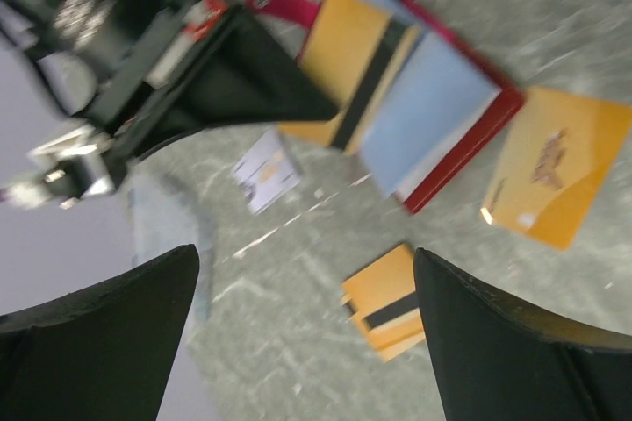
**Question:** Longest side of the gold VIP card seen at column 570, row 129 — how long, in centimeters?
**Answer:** I'd say 8.4 cm.

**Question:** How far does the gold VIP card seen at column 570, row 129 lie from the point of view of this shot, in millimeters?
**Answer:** I'd estimate 203 mm.

